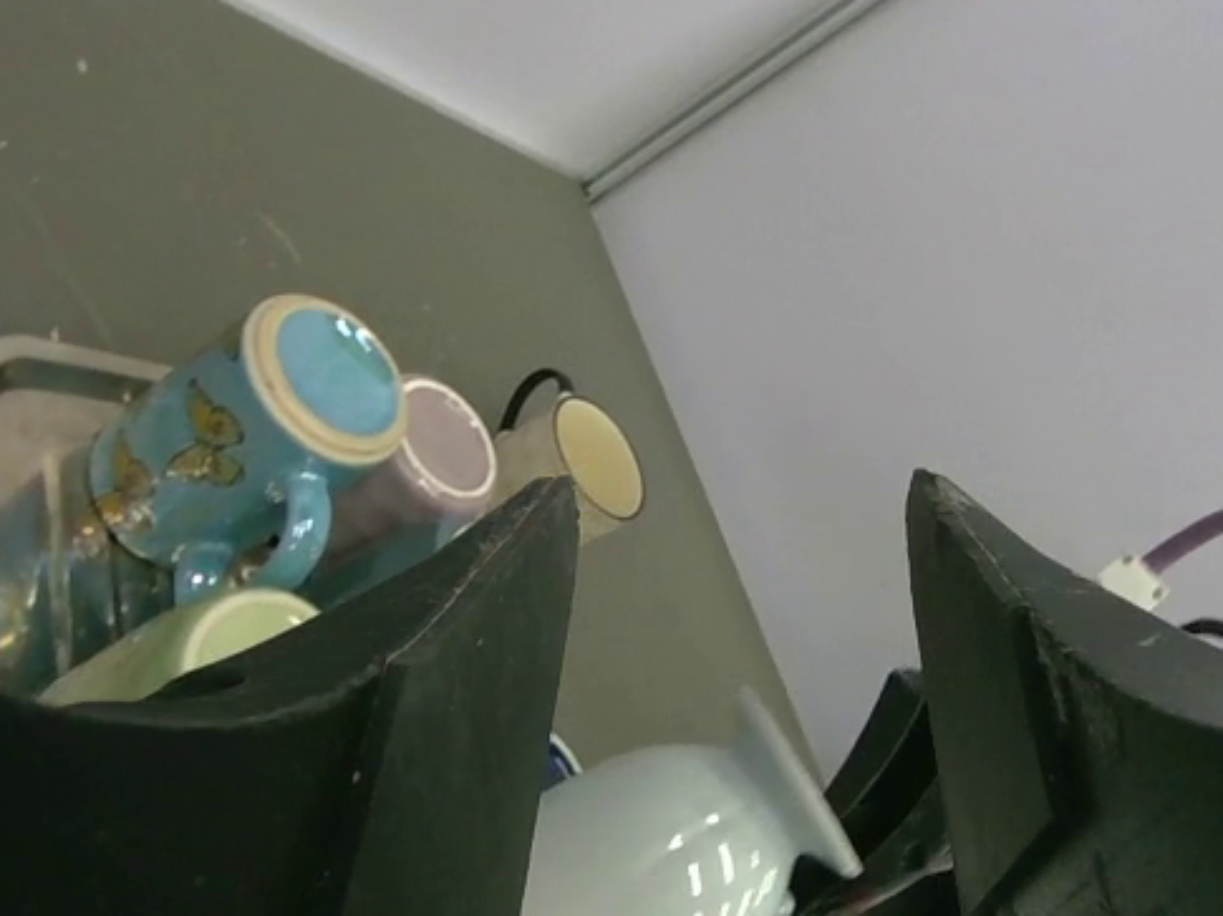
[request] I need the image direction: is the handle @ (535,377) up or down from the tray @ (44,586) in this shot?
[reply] Up
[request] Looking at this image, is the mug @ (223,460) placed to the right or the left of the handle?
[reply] Left
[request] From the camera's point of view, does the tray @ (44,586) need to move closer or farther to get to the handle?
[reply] Farther
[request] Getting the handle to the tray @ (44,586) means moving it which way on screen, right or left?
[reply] Left
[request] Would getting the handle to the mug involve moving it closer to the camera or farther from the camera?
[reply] Closer
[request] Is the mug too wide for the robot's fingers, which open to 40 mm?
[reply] Yes
